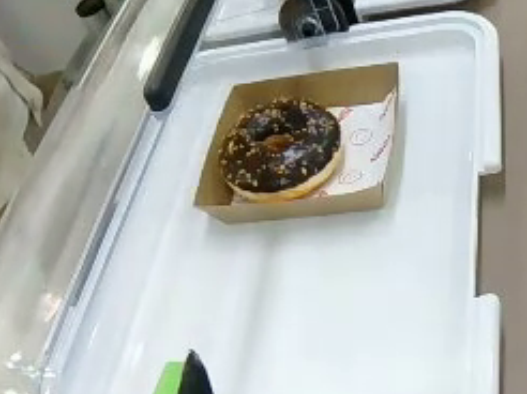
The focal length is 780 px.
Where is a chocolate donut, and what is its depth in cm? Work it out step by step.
Position in the image: (283, 148)
Edge pixels: (221, 149), (341, 149)
Size in pixels = 341 - 221 = 120 px
Actual size ≈ 9.1 cm
Depth = focal length * actual size / size in pixels = 780 * 9.1 / 120 = 59.1 cm
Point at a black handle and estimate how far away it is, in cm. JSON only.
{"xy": [185, 33], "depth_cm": 39.3}
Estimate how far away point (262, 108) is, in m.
0.593
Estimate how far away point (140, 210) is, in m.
0.591
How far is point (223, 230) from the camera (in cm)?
55.4
